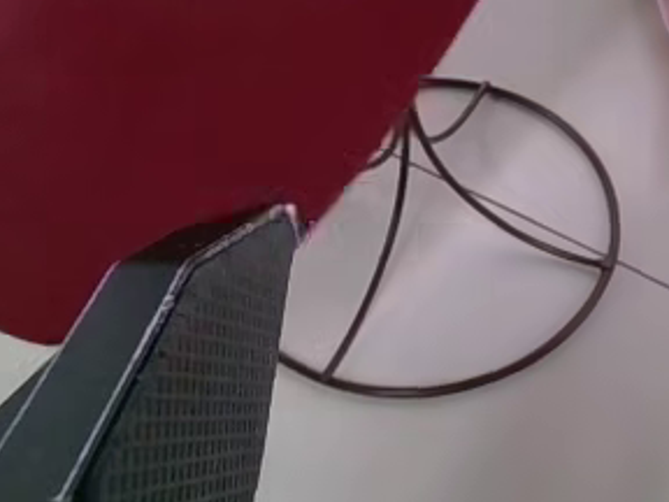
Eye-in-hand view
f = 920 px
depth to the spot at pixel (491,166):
393 mm
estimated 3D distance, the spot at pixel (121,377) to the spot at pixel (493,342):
282 mm
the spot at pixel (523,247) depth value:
365 mm
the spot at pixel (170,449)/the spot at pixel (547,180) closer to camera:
the spot at pixel (170,449)
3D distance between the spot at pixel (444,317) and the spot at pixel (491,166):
80 mm
